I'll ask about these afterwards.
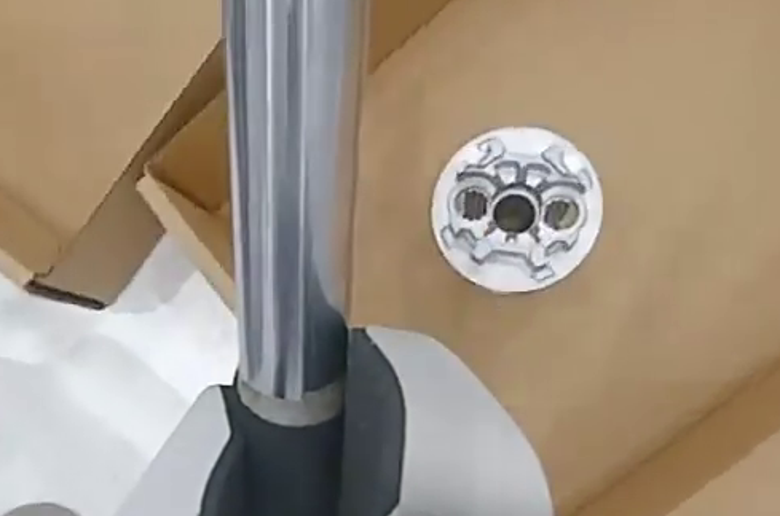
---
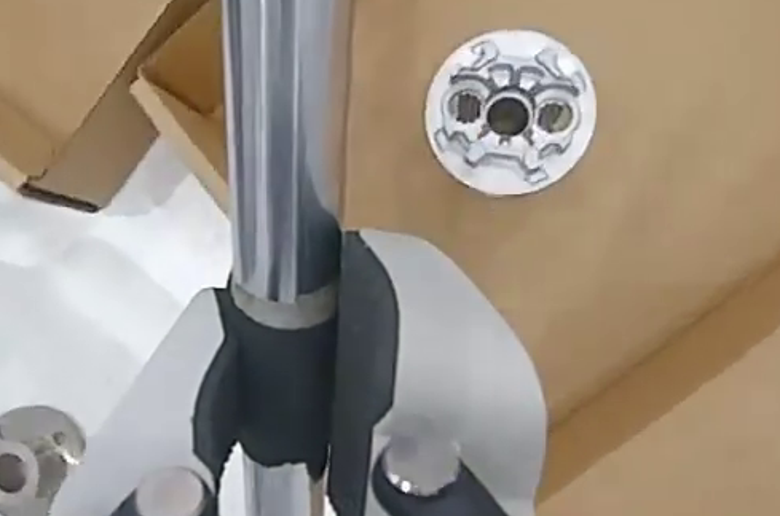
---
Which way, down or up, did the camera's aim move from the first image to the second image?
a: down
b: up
a
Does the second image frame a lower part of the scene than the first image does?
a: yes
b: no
a
